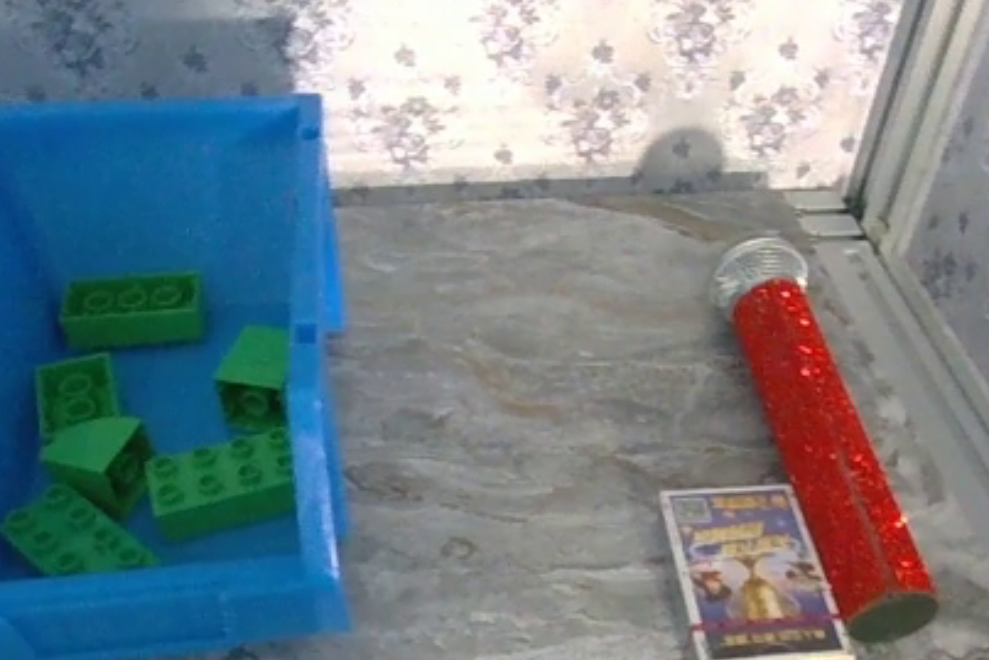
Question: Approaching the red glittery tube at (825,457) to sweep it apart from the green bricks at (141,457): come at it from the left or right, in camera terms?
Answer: left

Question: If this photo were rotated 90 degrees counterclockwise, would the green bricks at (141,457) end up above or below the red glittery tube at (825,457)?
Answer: below

